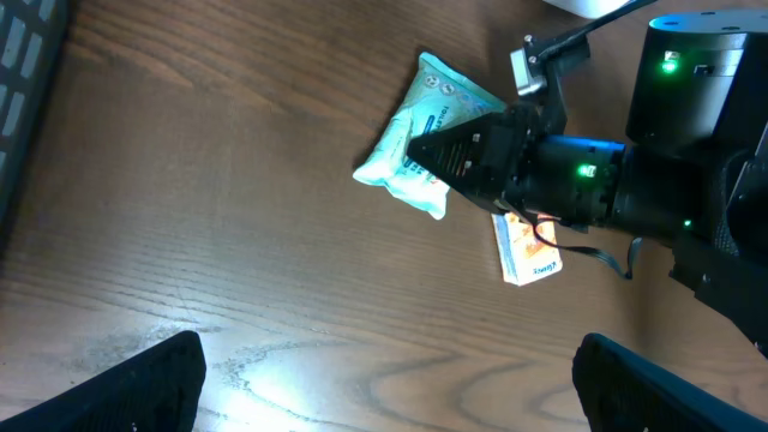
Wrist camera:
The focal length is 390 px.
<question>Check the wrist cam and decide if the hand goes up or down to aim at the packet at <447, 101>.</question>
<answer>Up</answer>
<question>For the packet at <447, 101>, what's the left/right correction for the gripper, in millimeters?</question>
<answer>Right: 51 millimeters</answer>
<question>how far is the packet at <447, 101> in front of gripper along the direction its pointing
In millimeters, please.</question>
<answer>About 269 millimeters</answer>
